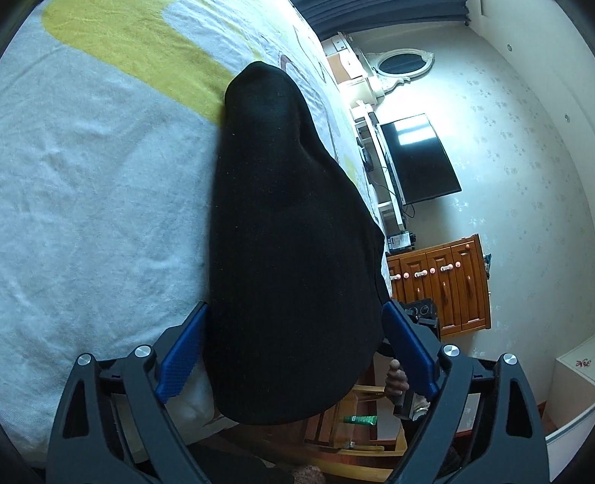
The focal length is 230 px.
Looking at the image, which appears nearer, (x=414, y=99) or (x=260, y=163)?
(x=260, y=163)

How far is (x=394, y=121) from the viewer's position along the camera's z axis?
5.998ft

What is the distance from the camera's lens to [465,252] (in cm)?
124.1

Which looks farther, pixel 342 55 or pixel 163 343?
pixel 342 55

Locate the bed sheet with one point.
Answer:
[90, 184]

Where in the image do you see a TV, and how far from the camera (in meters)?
(423, 157), 1.613 meters

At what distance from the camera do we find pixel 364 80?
1809 mm

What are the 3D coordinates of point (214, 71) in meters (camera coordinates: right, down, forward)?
(-0.069, -0.140, 0.145)

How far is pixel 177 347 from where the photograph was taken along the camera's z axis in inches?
2.87

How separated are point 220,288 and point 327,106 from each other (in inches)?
21.89

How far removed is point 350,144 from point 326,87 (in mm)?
215

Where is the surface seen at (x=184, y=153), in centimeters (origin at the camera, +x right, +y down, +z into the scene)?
(-6.4, -5.0, 11.4)

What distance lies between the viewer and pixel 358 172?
631 mm

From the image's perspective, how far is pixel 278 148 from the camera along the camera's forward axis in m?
0.132

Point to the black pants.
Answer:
[291,237]

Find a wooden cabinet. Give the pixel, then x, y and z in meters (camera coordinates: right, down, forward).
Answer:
(446, 287), at (0.977, 0.300, 1.284)

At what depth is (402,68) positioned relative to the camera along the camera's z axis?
78.79 inches

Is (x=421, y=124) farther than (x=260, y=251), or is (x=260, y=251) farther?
(x=421, y=124)

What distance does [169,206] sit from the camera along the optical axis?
0.101m

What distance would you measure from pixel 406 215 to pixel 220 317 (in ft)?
6.612

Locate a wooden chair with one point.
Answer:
[355, 431]

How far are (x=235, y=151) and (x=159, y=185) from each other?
49 millimetres
